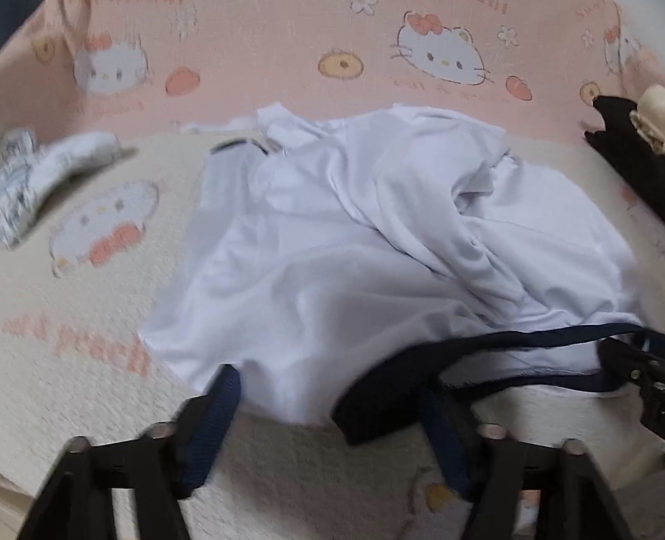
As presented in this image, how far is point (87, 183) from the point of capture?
25.4 centimetres

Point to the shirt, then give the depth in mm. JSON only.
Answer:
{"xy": [379, 246], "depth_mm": 152}

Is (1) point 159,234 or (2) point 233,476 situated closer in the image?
(2) point 233,476

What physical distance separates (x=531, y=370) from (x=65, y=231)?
365 mm

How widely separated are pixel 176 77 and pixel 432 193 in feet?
1.680

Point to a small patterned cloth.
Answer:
(30, 181)

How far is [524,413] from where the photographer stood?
119 millimetres

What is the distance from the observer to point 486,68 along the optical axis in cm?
43.0

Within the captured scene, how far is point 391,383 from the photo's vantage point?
10.6 cm

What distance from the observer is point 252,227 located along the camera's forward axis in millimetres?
169

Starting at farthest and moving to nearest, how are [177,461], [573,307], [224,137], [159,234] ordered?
[224,137]
[159,234]
[573,307]
[177,461]

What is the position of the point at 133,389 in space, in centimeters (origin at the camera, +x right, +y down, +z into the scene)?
(-10.0, 5.9, 12.3)

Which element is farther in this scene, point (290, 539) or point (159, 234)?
point (159, 234)

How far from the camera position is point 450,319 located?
0.121 meters

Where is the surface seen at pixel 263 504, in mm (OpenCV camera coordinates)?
(-28, 95, 97)

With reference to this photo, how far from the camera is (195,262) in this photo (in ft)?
0.540

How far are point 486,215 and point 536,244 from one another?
0.034 metres

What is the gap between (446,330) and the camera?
12.0cm

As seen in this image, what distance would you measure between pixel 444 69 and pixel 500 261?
45.1 cm
